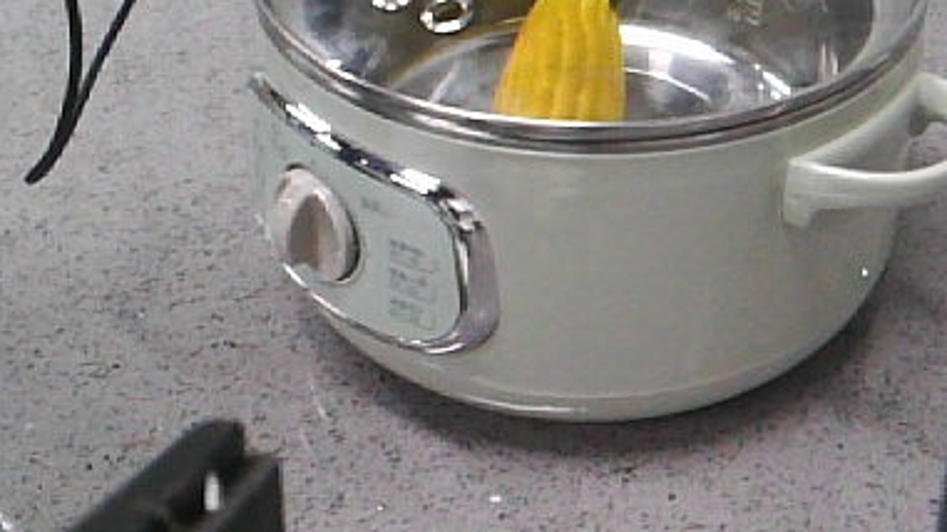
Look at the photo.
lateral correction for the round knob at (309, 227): left
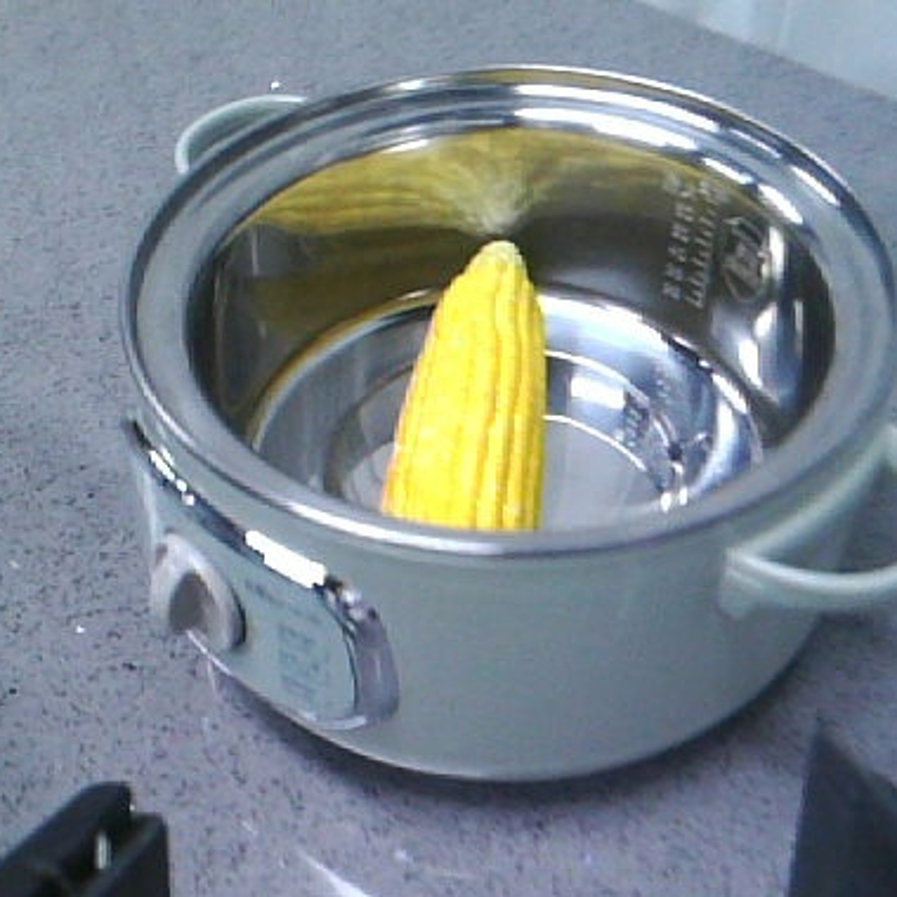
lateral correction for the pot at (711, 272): right
